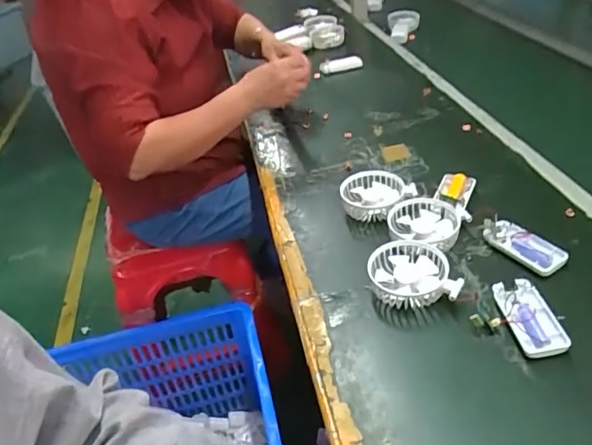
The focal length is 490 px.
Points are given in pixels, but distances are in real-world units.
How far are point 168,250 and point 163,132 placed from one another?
330 millimetres

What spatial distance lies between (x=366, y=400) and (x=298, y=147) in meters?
0.515

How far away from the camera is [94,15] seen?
2.358 ft

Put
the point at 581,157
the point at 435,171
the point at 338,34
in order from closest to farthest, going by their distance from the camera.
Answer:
the point at 435,171
the point at 338,34
the point at 581,157

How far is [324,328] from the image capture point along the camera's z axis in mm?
531

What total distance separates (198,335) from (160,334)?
0.244ft

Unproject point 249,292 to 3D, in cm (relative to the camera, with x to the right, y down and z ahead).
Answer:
(-10.7, 16.0, 111.8)

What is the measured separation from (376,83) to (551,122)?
1.790 ft

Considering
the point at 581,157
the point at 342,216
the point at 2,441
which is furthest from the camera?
the point at 581,157

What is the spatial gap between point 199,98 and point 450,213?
0.488 meters

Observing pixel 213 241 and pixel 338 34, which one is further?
pixel 338 34

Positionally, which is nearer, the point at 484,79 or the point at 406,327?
the point at 406,327

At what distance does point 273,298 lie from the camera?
114.8 centimetres

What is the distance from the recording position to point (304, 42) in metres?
1.174

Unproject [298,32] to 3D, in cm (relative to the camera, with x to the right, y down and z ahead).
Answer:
(0.7, -46.3, 119.6)

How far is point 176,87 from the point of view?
82.5cm

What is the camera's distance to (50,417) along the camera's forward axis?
290 mm

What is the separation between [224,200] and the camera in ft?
3.119

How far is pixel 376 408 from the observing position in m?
0.447

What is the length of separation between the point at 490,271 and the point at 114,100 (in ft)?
1.873

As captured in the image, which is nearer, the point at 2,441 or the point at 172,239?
the point at 2,441

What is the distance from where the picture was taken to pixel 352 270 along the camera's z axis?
597mm

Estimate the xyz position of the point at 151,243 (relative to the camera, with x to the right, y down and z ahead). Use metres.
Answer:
(-0.294, 0.044, 1.011)
